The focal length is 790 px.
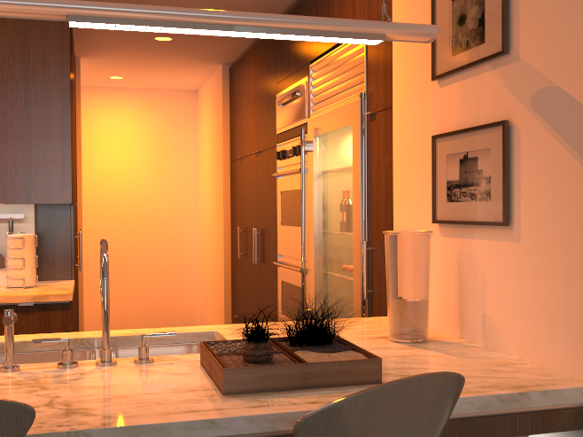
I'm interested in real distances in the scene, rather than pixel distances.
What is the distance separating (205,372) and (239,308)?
4465 mm

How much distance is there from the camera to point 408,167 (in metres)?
2.91

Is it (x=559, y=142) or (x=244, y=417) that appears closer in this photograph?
(x=244, y=417)

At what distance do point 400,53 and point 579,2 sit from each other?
1.15 meters

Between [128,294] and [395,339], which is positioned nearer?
[395,339]

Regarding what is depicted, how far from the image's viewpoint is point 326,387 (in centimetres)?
185

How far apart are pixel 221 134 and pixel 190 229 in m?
1.75

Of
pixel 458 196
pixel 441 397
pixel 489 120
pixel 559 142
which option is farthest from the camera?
pixel 458 196

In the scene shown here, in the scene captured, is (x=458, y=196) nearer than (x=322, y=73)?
Yes

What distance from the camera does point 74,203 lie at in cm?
527

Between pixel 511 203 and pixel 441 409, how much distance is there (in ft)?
3.03

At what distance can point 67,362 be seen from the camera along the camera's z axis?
84.3 inches

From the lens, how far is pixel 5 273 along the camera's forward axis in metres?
4.61

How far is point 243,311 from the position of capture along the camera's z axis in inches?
250

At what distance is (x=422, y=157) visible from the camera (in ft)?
9.18

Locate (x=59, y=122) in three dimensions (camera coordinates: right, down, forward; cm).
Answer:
(-127, -52, 438)

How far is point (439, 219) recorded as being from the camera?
103 inches

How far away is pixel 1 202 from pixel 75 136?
6.23ft

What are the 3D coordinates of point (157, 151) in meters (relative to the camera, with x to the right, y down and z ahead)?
(-1.40, -0.70, 8.31)

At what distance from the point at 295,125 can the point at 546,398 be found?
307 centimetres

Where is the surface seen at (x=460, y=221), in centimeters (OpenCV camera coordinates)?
(53, 1, 246)

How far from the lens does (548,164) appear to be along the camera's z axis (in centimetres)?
201

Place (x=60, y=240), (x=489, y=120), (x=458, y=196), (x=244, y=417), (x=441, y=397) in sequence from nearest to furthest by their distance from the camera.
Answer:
(x=441, y=397) < (x=244, y=417) < (x=489, y=120) < (x=458, y=196) < (x=60, y=240)
